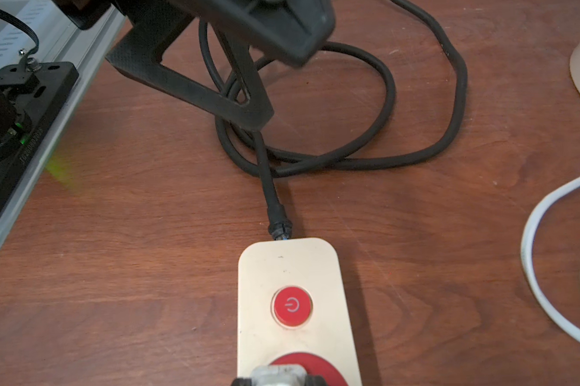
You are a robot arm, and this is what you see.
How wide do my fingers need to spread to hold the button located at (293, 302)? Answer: The estimated width of the button located at (293, 302) is 1.6 cm.
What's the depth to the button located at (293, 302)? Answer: The camera sees the button located at (293, 302) at a depth of 11.7 cm.
